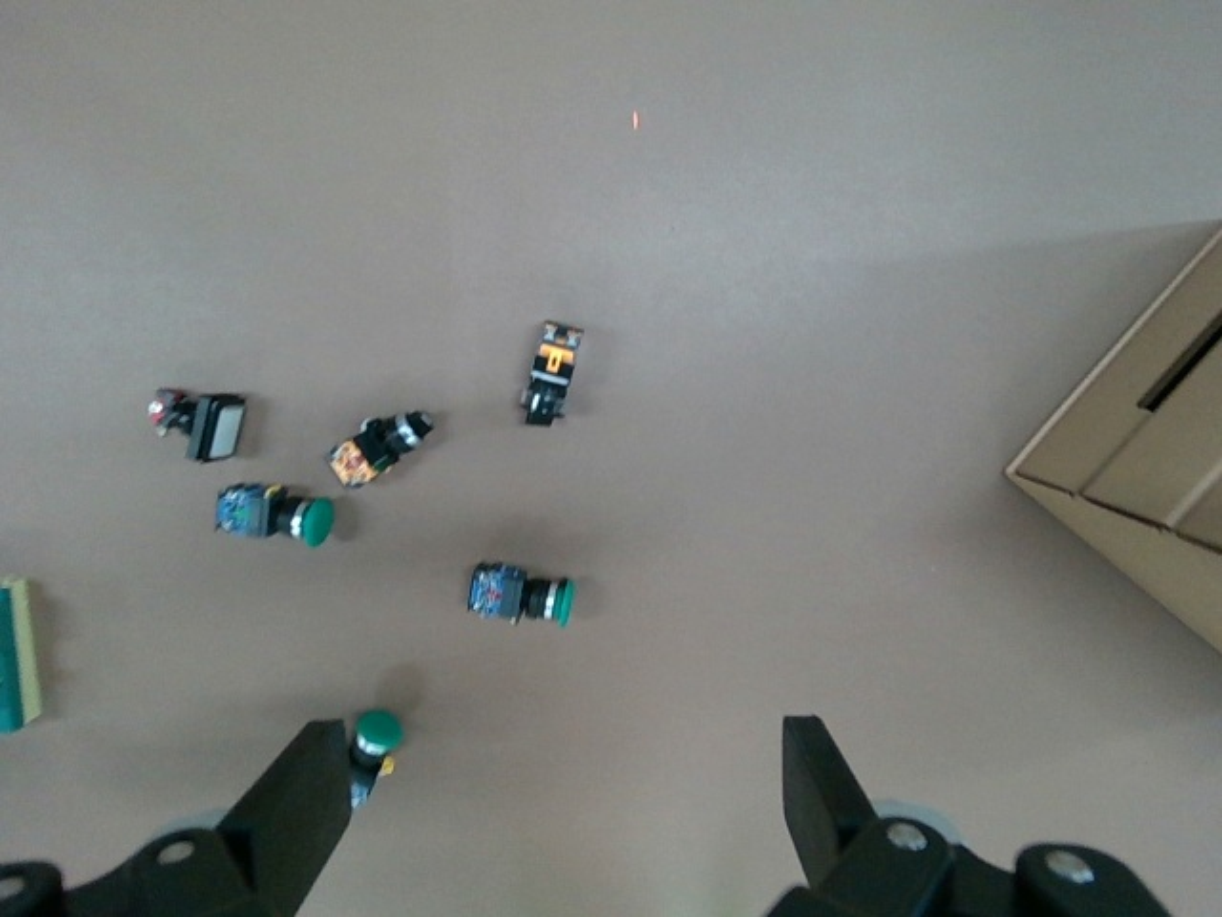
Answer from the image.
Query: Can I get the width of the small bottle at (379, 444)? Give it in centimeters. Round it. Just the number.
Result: 4
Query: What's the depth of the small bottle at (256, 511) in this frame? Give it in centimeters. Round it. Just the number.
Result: 55
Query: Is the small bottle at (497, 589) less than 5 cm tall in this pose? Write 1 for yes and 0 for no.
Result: 1
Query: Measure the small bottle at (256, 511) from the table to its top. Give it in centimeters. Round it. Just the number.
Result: 3
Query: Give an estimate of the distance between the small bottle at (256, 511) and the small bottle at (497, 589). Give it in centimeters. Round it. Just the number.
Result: 19
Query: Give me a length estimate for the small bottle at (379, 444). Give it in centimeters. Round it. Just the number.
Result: 8
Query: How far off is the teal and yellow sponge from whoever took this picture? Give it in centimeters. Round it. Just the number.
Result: 58
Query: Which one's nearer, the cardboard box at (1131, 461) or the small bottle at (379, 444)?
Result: cardboard box
